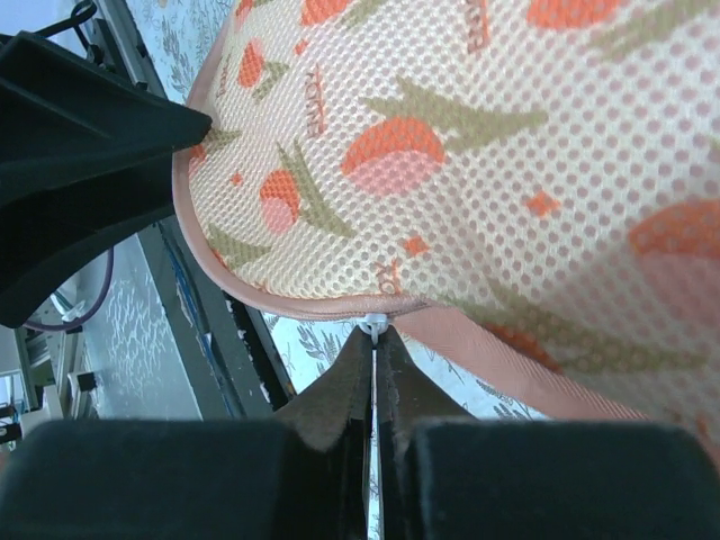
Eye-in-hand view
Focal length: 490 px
> How far is the point at (x=204, y=125) from me, looking through this camera? Reply in plain English.
The depth is 19.3 cm.
> Is the point at (x=263, y=233) in front of the point at (x=408, y=29), as seen from the camera?
No.
> How far does the point at (x=194, y=119) lie from the point of view of this shot? Reply in plain English.
Around 19.2 cm.
> What's the distance between the point at (x=204, y=125) and the point at (x=408, y=29)? Reply in plain English.
Just about 10.0 cm.
> The point at (x=313, y=370) vs the point at (x=201, y=190), which is nearer the lens? Reply in plain English.
Looks like the point at (x=201, y=190).
